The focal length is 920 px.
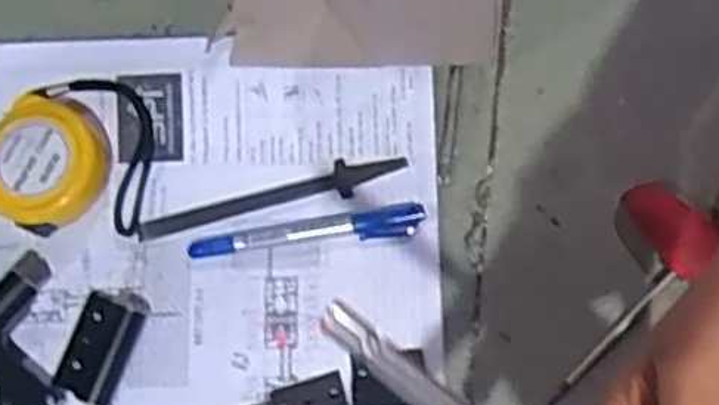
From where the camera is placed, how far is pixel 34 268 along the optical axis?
517 millimetres

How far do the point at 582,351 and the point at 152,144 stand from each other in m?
0.268

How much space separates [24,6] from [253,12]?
0.143m

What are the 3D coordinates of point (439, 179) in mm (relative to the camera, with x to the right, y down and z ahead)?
(45, -13, 516)

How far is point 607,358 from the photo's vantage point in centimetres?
49.1

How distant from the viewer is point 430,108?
20.56 inches

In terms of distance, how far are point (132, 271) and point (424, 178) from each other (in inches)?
6.72

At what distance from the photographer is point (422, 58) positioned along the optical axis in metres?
0.521

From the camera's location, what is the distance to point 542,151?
0.518 meters

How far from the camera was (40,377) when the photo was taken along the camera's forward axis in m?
0.499

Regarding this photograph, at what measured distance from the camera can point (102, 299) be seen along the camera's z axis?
51.0 cm

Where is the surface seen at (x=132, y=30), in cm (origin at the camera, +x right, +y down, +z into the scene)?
(-13.4, -10.2, 54.5)

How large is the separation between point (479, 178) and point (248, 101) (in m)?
0.139

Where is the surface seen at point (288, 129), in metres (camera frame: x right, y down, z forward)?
(-0.041, -0.042, 0.526)

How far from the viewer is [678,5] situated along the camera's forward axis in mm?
532

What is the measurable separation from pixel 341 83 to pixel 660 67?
0.186m

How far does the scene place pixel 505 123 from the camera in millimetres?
525

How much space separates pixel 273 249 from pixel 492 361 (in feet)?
0.442
